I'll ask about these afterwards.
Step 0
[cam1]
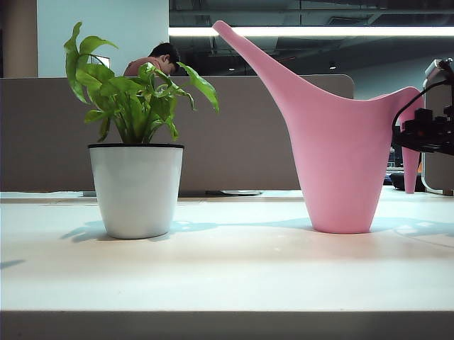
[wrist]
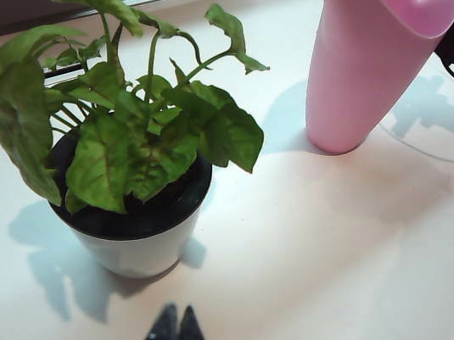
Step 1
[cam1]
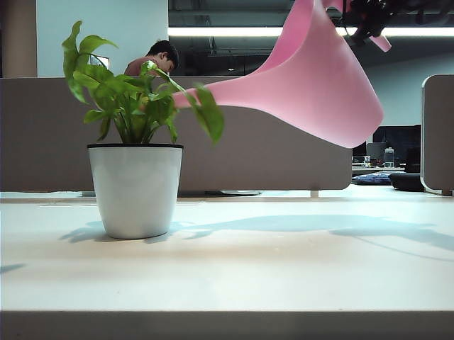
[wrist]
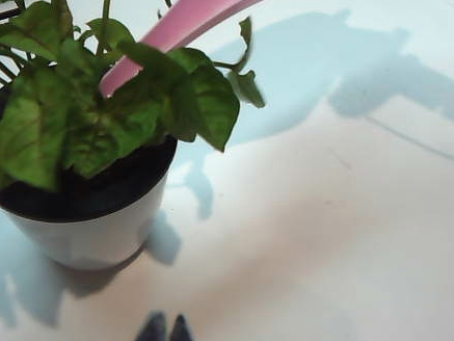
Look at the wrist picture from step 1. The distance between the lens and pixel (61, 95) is 21.5 cm.
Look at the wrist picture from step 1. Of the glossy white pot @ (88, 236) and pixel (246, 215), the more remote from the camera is pixel (246, 215).
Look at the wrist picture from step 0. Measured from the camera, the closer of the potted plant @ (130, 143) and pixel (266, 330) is the potted plant @ (130, 143).
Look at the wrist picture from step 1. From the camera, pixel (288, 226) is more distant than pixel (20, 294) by 6.0 cm.
